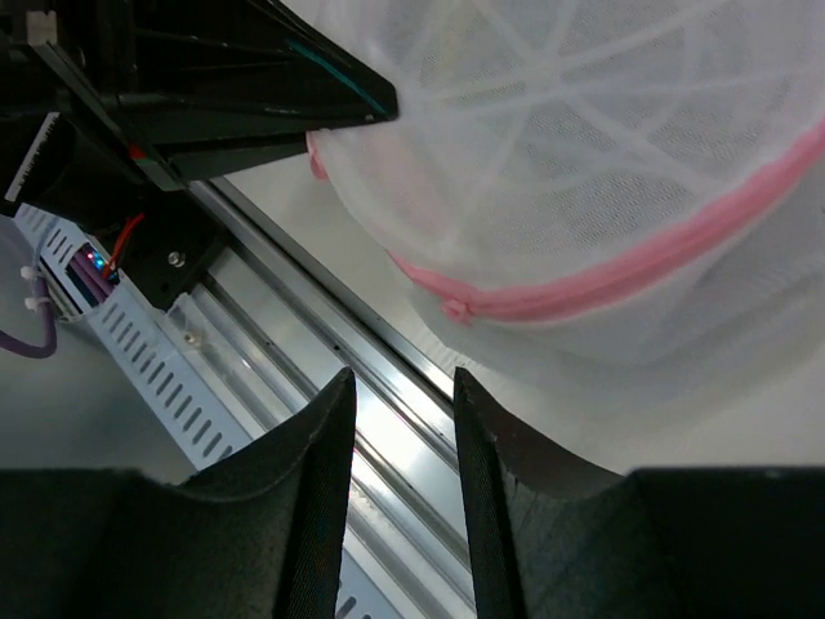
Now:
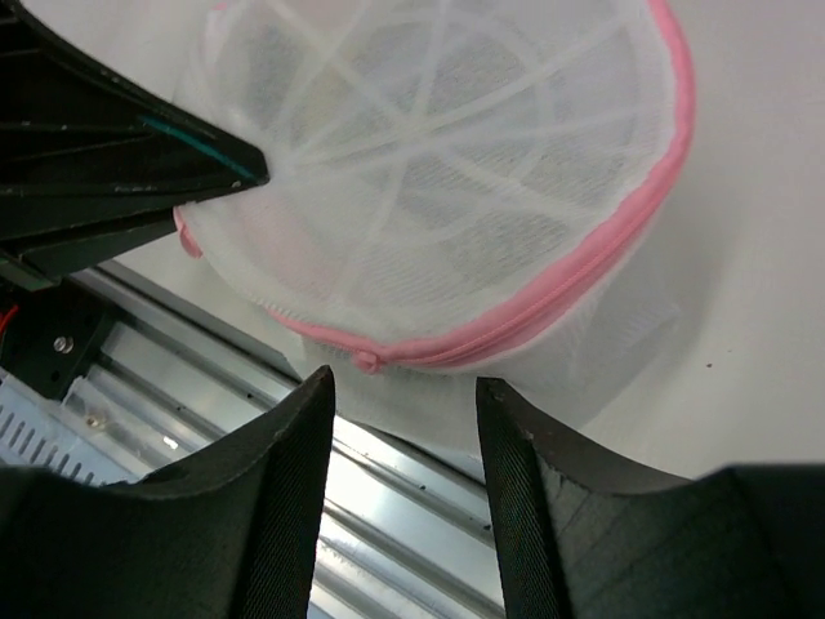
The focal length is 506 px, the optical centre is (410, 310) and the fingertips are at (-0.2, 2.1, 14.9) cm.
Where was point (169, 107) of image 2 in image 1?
[315, 34]
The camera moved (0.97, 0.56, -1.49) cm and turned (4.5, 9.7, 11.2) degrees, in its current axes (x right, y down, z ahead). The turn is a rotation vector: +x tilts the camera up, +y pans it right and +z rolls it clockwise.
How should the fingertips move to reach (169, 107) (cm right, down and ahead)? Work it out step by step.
Match in image 1: (315, 34)
Lens distortion: small
Corrected for the turn = (315, 34) rotated by (-4.5, -9.7, -11.2) degrees = (178, 102)
Disparity in x = 178 - 169 = 9 px, too small to triangulate
Depth ~ 15.4 cm
Right of the camera = (x - centre x) * depth / focal length = (169 - 410) * 15.4 / 506 = -7.3 cm
Down from the camera = (y - centre y) * depth / focal length = (107 - 310) * 15.4 / 506 = -6.2 cm
Offset = (right, down, depth) - fingertips = (-7.3, -6.2, 15.4) - (-0.2, 2.1, 14.9) = (-7.1, -8.3, 0.5) cm
Between the fingers? no
